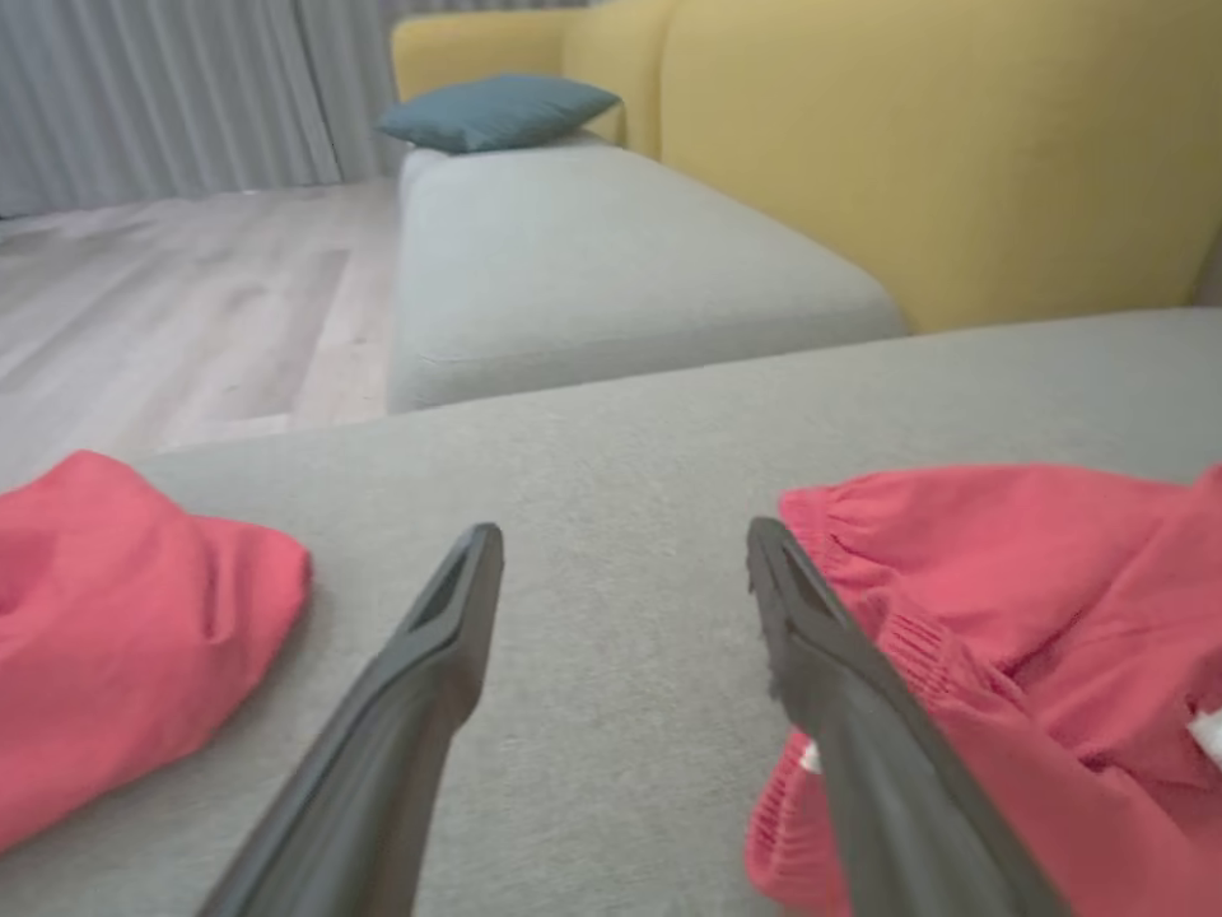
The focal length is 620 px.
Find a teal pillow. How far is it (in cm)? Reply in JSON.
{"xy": [517, 110], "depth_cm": 149.8}
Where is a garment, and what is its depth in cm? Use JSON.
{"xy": [42, 647], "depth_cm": 18.7}
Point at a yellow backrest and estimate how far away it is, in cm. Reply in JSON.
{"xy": [998, 144], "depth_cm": 58.4}
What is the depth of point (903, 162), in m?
0.70
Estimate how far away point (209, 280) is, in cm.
192.9
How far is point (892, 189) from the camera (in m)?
0.72
